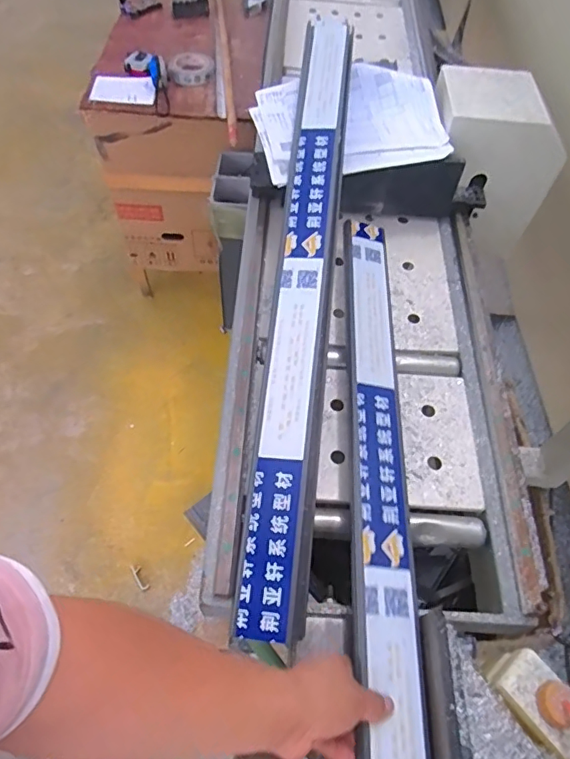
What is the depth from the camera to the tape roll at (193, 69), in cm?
133.5
